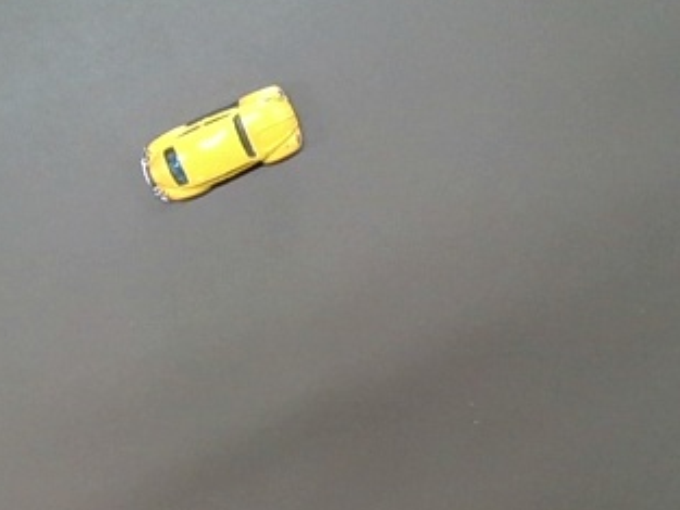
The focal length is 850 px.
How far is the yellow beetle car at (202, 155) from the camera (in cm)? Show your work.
Actual size ≈ 10.9 cm
Endpoints: (149, 181), (294, 113)
Apparent size = √((294 - 149)² + (181 - 113)²) = 160 px
Distance = focal length · actual size / apparent size = 850 · 10.9 / 160 = 57.9 cm
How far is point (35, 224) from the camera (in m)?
0.60
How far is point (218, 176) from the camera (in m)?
0.57
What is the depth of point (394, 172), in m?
0.59
